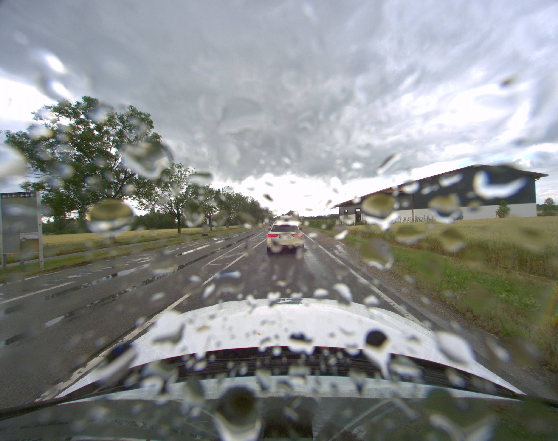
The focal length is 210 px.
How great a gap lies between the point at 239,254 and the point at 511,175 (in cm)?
5370

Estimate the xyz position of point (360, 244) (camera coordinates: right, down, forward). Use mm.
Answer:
(4229, 1359, 11346)

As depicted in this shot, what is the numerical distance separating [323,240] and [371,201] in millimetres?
47774

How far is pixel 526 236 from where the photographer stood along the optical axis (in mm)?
7500

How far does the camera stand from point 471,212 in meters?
38.6

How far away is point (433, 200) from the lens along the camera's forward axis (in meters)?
38.7

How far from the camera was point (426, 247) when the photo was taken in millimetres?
10704

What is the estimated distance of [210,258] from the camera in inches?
350

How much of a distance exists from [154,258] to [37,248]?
452cm

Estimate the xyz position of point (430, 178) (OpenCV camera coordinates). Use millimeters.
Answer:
(27550, -7432, 38876)

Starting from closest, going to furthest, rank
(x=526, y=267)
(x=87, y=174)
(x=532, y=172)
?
(x=526, y=267) → (x=87, y=174) → (x=532, y=172)

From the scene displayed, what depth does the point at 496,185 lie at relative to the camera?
3850cm

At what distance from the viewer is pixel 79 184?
57.8 ft

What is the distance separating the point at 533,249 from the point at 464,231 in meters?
5.42

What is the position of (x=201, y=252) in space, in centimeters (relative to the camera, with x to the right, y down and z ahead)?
(-426, 173, 1096)

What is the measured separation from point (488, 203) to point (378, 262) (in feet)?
155

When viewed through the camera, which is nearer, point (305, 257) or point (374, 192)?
point (305, 257)

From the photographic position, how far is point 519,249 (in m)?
6.51

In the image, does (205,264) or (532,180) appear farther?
(532,180)

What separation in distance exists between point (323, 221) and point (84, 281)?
139ft

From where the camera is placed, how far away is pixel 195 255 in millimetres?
10440

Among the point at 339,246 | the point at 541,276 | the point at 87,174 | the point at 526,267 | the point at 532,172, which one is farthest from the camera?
the point at 532,172

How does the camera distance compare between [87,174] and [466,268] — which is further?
[87,174]
